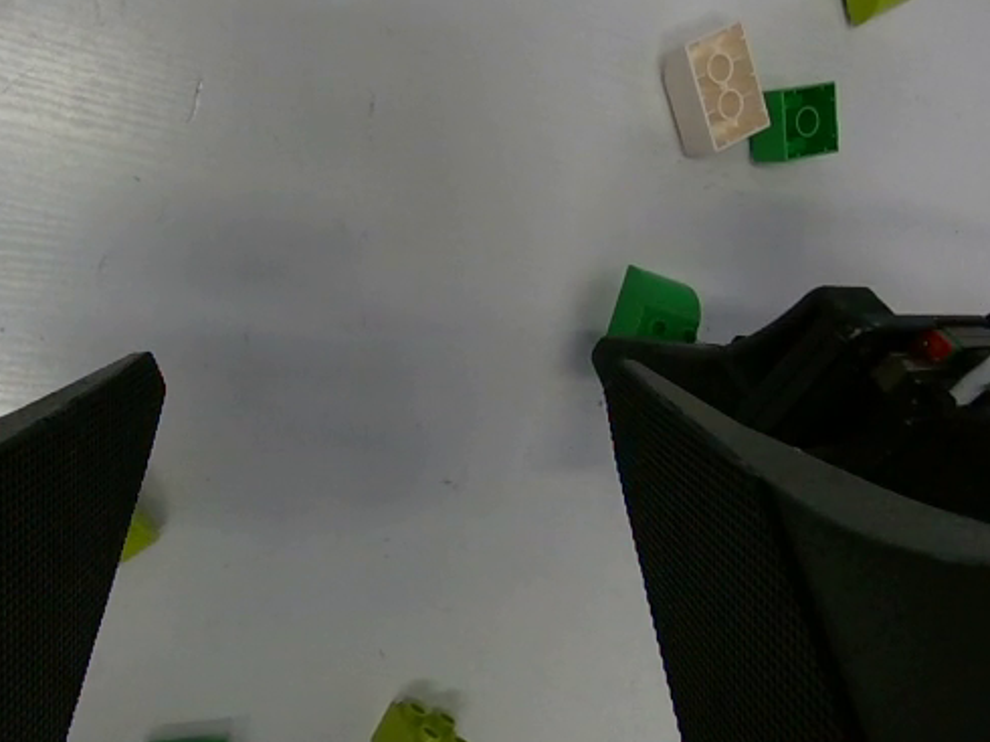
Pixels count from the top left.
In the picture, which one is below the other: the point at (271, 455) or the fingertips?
the point at (271, 455)
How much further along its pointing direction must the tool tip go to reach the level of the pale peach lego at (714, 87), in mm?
188
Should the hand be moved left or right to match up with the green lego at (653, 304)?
right
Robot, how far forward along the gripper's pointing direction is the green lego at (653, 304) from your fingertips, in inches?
4.8
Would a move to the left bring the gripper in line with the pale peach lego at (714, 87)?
no
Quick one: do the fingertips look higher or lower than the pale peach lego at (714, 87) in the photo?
lower
